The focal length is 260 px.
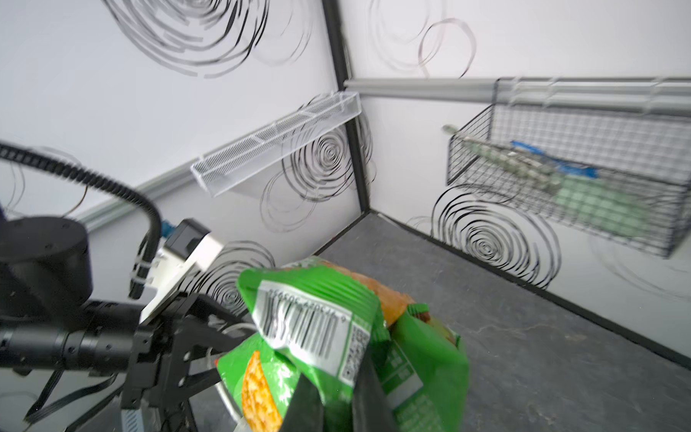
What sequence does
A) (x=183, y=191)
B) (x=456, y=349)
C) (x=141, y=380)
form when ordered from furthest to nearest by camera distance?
(x=183, y=191), (x=141, y=380), (x=456, y=349)

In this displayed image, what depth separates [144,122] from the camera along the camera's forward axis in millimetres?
484

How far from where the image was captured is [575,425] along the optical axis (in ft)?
1.41

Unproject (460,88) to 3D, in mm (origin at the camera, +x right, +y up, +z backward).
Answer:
(223, 232, -506)

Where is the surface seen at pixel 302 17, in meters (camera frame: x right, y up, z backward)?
(-0.106, 0.455, -0.624)

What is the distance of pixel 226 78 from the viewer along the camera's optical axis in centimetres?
55.5

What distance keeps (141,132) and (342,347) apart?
0.60 meters

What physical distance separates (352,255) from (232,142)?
17.68 inches

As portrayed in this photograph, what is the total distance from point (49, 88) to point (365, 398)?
0.62 m

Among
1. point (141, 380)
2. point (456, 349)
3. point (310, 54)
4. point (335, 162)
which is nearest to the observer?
point (456, 349)

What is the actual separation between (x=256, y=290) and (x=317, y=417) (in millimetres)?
39

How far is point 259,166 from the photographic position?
57.1 centimetres

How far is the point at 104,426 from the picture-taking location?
1.806ft

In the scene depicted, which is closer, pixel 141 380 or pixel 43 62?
pixel 141 380

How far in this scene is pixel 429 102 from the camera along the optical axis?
0.62m

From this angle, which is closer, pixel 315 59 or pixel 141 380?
pixel 141 380

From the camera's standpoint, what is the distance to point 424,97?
0.62 meters

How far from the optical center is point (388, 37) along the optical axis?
0.61 metres

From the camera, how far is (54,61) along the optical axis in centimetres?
38.7

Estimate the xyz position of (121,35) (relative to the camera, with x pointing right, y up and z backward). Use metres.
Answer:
(-0.389, 0.292, -0.429)

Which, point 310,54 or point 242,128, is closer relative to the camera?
point 242,128

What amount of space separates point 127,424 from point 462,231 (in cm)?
90.6

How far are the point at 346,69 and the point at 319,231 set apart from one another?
477 millimetres
